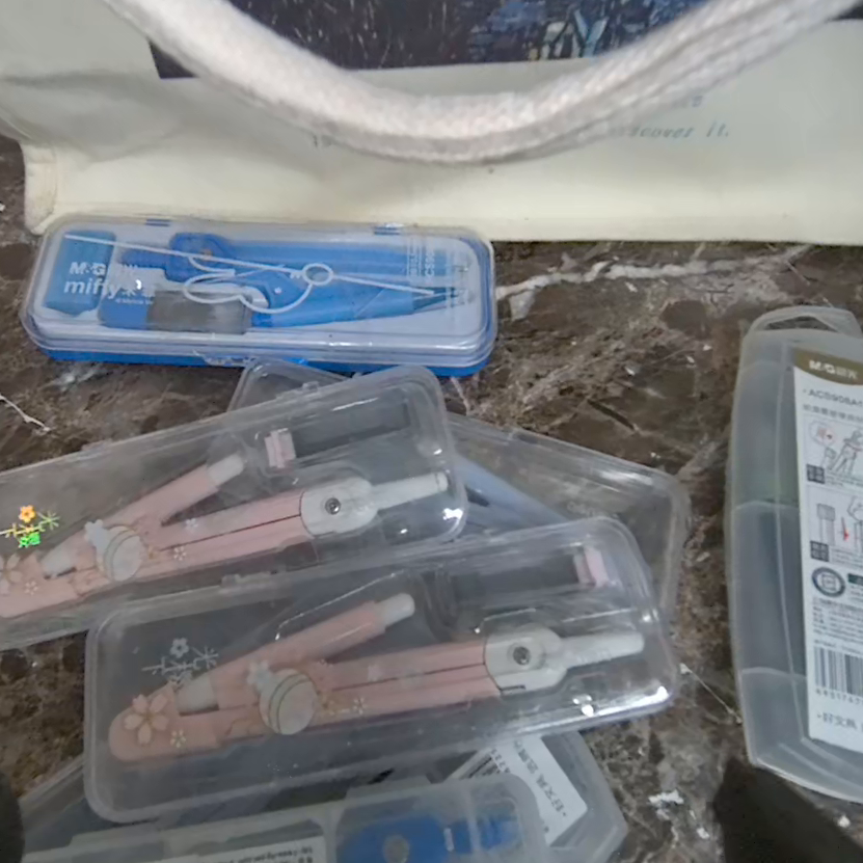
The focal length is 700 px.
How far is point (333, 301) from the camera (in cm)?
23.3
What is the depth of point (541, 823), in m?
0.155
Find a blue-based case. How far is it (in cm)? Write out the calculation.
Position in the image: (142, 288)
Endpoints: (30, 284), (493, 303)
Span in the image = sqrt((493 - 30)**2 + (303 - 284)**2) = 463 px
Real span ~ 15.6 cm
Depth = focal length * real span / span in the image = 700 * 15.6 / 463 = 23.6 cm
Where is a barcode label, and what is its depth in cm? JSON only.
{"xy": [842, 672], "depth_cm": 17.8}
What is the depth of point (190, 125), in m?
0.226
